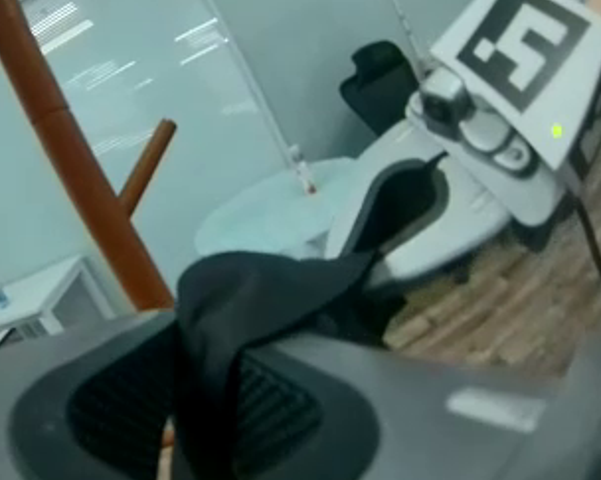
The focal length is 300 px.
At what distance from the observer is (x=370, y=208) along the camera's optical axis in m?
0.20

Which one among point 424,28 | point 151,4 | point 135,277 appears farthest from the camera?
point 424,28

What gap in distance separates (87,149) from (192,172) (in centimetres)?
157.3

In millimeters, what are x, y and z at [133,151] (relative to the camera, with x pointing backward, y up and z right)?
(-1461, 494, -928)

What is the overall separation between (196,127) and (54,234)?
1156 millimetres

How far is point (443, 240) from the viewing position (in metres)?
0.17

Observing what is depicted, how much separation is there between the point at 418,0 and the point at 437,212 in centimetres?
233.7

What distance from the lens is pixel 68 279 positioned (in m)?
1.33

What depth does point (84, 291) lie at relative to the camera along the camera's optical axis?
159.7 cm

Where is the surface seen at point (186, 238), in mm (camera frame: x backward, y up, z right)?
(-1756, -5, -678)

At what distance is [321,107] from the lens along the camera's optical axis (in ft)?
5.79

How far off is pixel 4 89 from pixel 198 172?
4.468ft

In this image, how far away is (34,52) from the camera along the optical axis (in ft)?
0.40

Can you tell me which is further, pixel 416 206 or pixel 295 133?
pixel 295 133

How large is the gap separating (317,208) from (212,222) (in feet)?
1.80

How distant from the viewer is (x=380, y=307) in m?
0.19

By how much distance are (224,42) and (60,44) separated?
1.00m

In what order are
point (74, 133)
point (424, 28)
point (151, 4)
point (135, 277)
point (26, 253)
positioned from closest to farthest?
point (74, 133), point (135, 277), point (151, 4), point (26, 253), point (424, 28)

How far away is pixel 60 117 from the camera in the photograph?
0.14 m

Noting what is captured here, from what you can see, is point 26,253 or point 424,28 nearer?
point 26,253

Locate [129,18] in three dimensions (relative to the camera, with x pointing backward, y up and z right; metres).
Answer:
(-1.178, 1.243, -0.871)

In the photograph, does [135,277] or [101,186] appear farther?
[135,277]

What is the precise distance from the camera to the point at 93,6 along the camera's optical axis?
3.502ft
